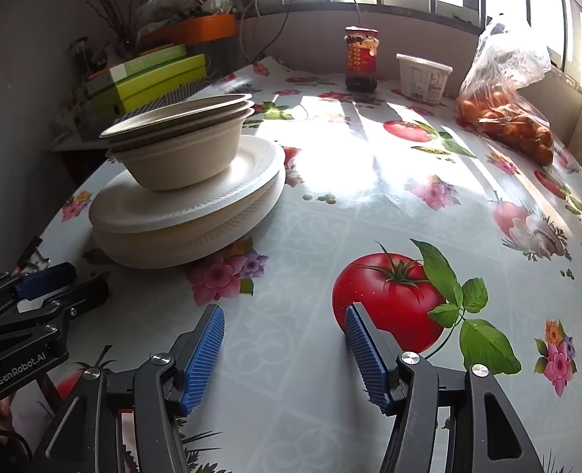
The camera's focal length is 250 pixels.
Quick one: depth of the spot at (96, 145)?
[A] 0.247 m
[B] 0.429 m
B
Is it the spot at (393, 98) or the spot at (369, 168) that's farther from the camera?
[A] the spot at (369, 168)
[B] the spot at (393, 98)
B
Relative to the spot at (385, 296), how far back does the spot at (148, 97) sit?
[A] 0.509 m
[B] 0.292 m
B
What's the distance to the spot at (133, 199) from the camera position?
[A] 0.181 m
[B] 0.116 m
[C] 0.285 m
A
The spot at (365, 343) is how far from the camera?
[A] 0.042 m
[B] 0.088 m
B
